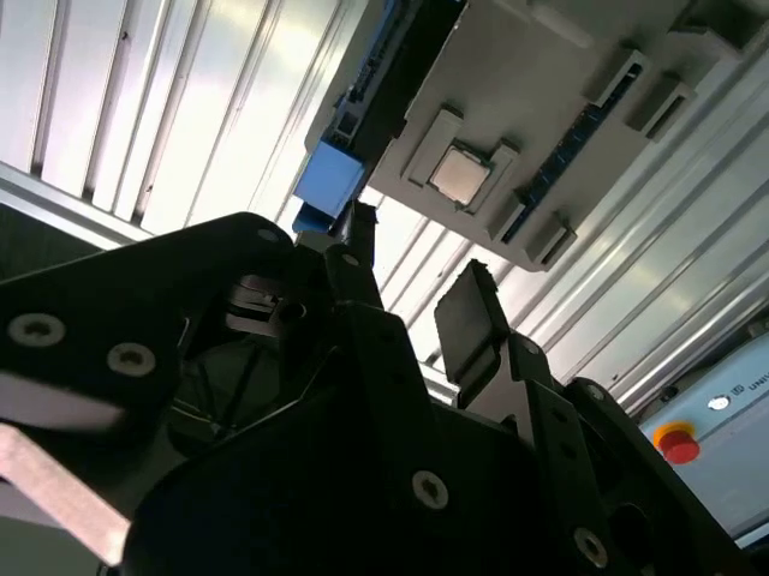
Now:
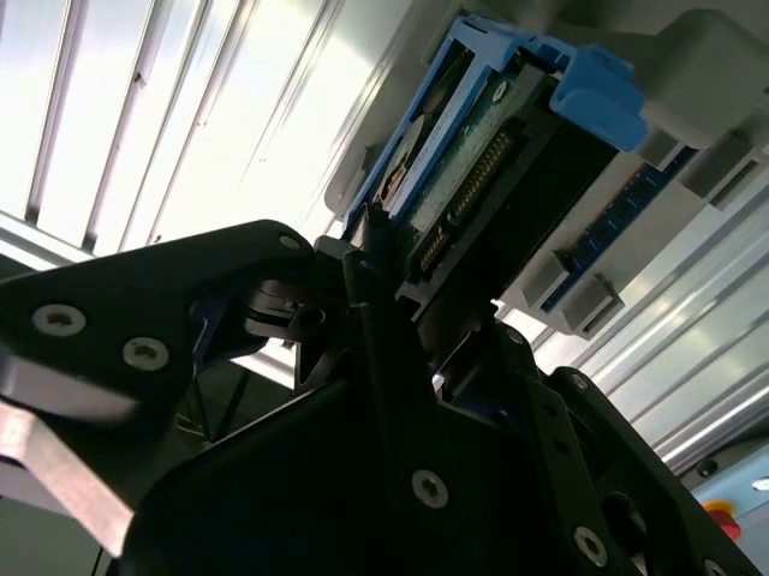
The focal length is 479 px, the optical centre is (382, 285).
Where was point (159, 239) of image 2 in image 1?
[150, 189]
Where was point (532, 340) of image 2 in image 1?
[496, 276]
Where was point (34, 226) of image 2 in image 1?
[38, 179]
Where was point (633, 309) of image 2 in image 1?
[586, 239]
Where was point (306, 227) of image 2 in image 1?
[280, 167]
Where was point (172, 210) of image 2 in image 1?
[161, 159]
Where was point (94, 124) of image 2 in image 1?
[87, 80]
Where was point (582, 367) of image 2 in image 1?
[544, 302]
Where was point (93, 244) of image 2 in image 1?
[91, 195]
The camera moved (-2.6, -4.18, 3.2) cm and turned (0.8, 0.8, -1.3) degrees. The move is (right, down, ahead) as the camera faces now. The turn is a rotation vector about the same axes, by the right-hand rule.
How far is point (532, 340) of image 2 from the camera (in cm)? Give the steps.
Match in image 1: (496, 276)
Lens distortion: small
With the camera's turn undone = (496, 276) rotated by (-0.8, -0.8, 1.3) degrees = (489, 285)
Parallax in y = 285 - 340 = -55 px
Pixels from centre = 285 - 285 = 0 px
Depth = (focal length * move down - pixels from centre * move ahead) / parallax = (479 * (-4.18) - 0 * 3.2) / (-55) = (-2002.22 - 0) / (-55) = -2002.22 / (-55) = 36.4 cm
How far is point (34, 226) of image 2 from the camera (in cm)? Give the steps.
Match in image 1: (38, 179)
Lens distortion: small
With the camera's turn undone = (38, 179) rotated by (-0.8, -0.8, 1.3) degrees = (31, 177)
Parallax in y = 177 - 226 = -49 px
Pixels from centre = 177 - 285 = -108 px
Depth = (focal length * move down - pixels from centre * move ahead) / parallax = (479 * (-4.18) - (-108) * 3.2) / (-49) = (-2002.22 - (-345.6)) / (-49) = -1656.62 / (-49) = 33.8 cm
